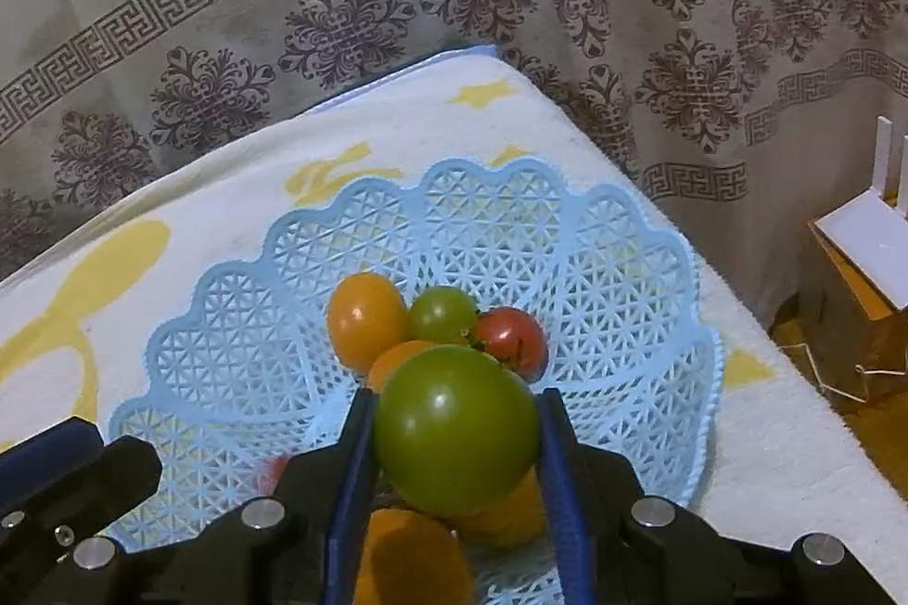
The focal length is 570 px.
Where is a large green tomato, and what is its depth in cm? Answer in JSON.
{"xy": [456, 419], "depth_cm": 10.2}
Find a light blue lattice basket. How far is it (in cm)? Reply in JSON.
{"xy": [250, 382], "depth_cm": 23.4}
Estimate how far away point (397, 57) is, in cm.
56.8
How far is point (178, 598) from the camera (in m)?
0.06
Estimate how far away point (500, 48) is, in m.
0.59
